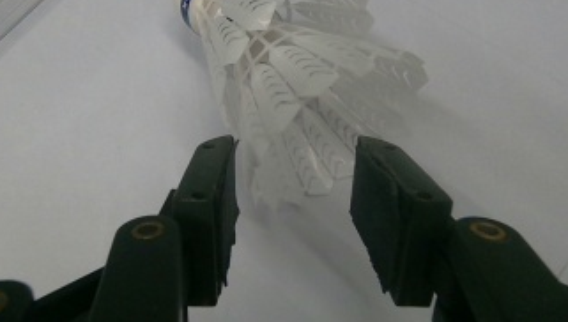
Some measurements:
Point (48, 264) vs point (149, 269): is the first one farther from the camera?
Yes
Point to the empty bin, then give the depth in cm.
I can't find the empty bin in this picture.
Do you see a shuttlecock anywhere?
Yes
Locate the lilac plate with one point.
I can't tell, because I don't see any lilac plate.
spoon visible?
No
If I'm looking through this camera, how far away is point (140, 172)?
Estimated at 15.5cm.
